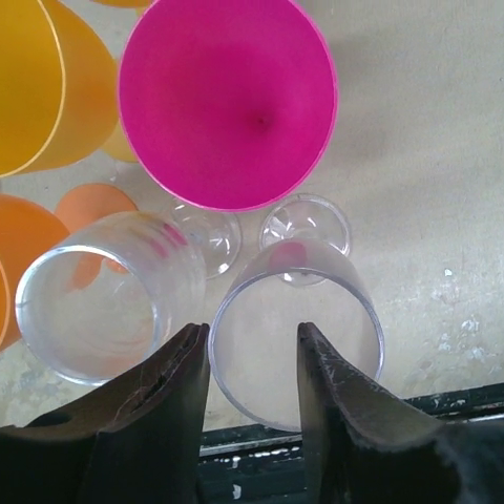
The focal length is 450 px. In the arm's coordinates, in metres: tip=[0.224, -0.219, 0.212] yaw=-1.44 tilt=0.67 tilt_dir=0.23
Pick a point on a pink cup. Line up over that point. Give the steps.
Pink cup: pixel (228, 81)
Where the gripper would land: (286, 247)
Error right in the picture ≈ -0.027 m
Error up in the picture ≈ 0.101 m
Picture right, in the arm's axes = (cos(yaw), sin(yaw)) = (cos(-1.44), sin(-1.44)) = (0.130, -0.991)
Picture up, in the arm's axes = (-sin(yaw), cos(yaw)) = (0.991, 0.130)
Move = error right * picture right + error up * picture up = -0.027 * (0.130, -0.991) + 0.101 * (0.991, 0.130) = (0.097, 0.040) m
Goal = tip + move = (0.224, -0.219) + (0.097, 0.040) = (0.321, -0.179) m
Length of the move = sqrt(0.097^2 + 0.040^2) = 0.105 m
Lined up to begin with (within 0.02 m)? 0.105 >= 0.02, so no
